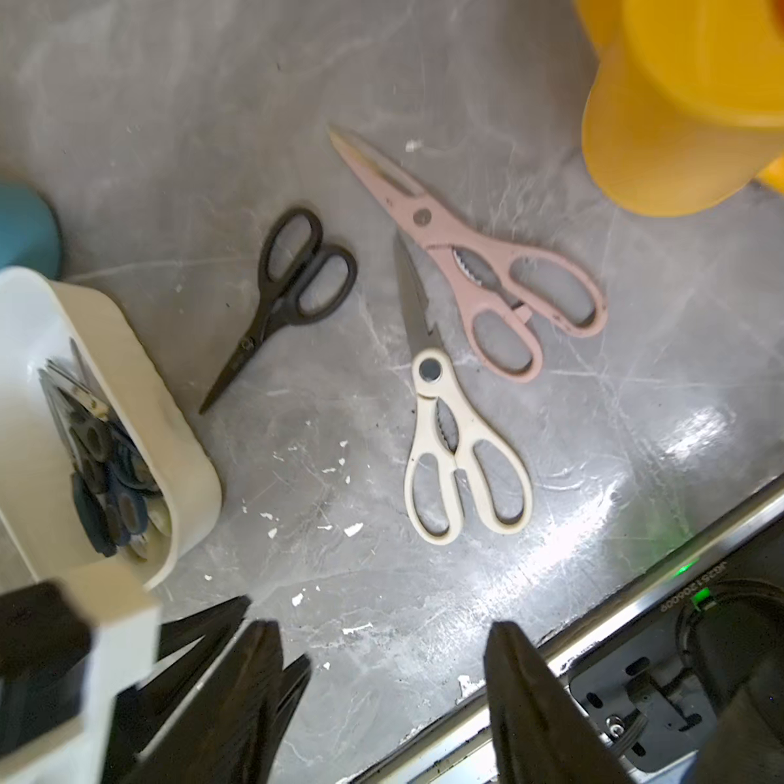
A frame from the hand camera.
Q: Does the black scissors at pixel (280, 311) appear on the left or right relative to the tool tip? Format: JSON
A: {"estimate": "left"}
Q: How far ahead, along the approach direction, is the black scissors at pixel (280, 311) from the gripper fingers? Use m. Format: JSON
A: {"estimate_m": 0.249}
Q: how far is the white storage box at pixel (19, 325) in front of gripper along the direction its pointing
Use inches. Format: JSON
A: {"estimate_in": 11.6}
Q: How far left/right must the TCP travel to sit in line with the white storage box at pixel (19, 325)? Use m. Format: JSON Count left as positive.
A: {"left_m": 0.303}
